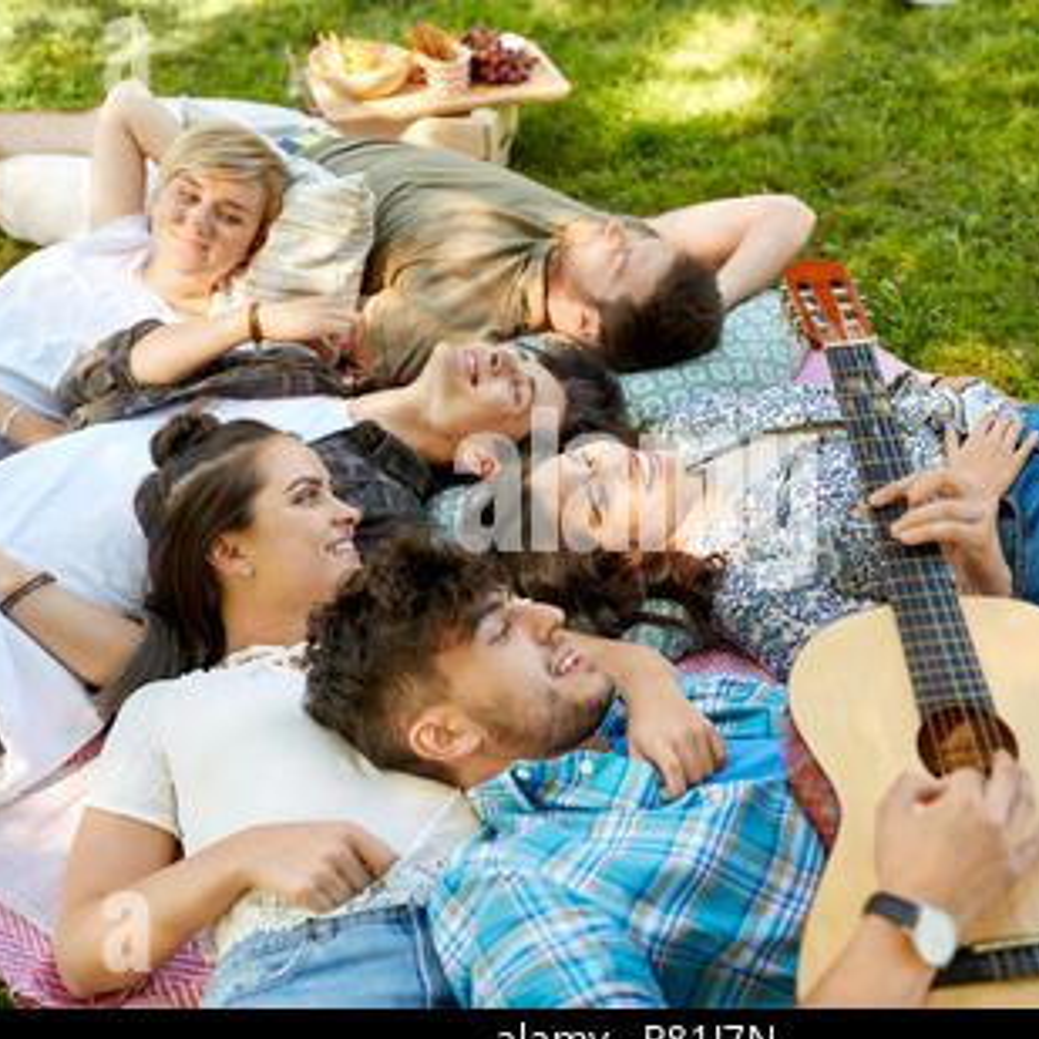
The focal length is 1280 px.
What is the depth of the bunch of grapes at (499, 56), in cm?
473.0
